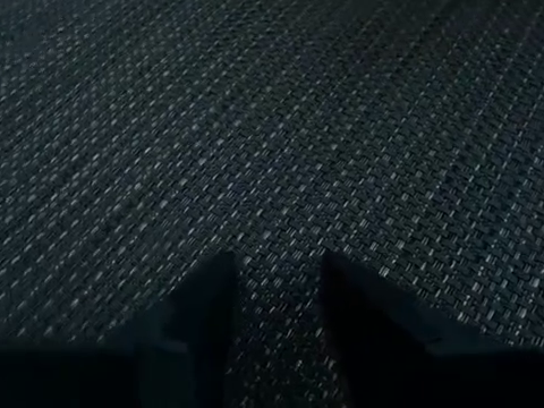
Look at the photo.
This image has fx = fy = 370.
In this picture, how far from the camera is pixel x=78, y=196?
0.123 m.
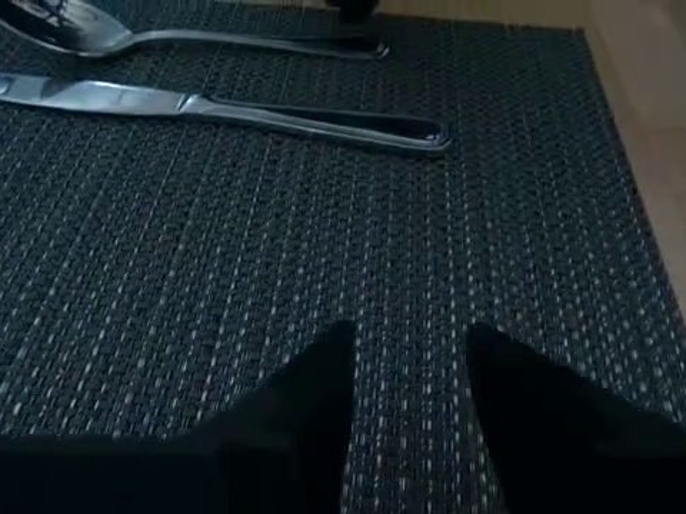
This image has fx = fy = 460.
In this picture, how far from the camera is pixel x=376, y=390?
0.135 m.
